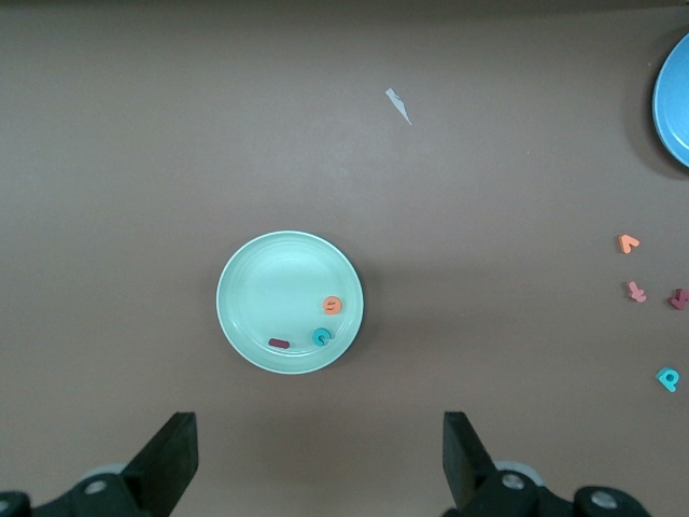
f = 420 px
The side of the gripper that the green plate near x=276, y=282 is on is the left.
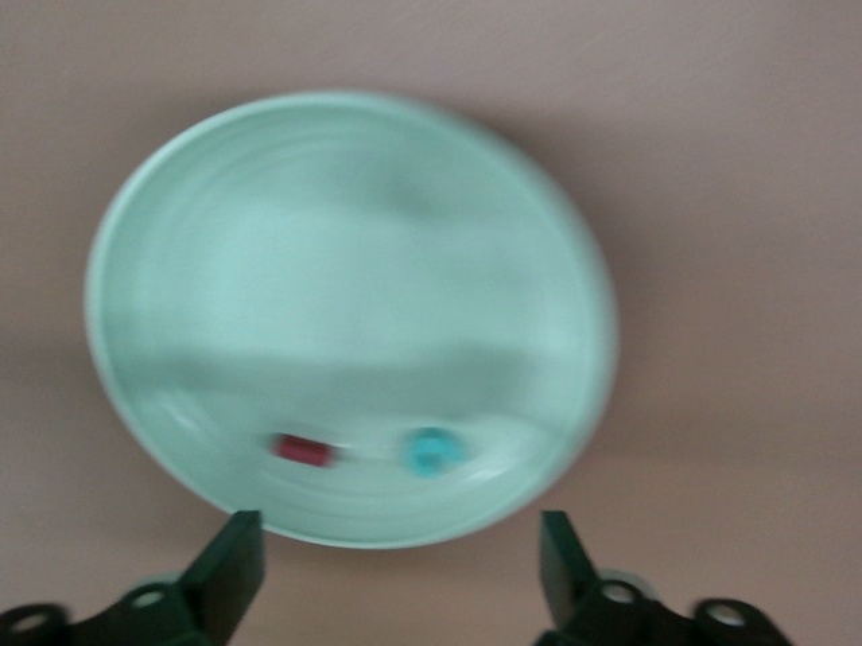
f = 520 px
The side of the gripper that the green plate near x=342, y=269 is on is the left.
